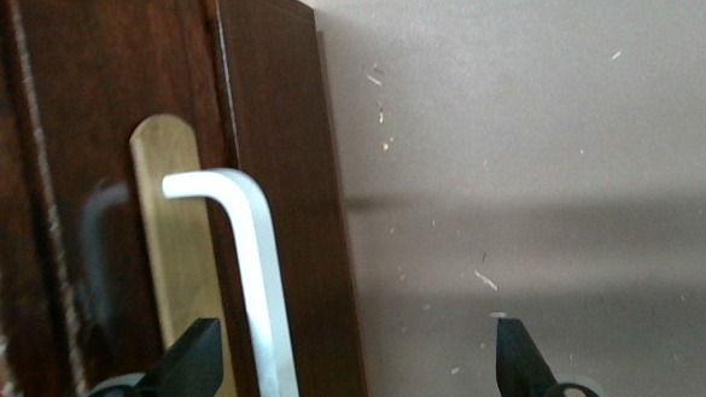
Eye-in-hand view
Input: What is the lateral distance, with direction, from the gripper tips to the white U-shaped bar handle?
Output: Left 1.5 inches.
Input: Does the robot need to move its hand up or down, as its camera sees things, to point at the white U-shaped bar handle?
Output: Up.
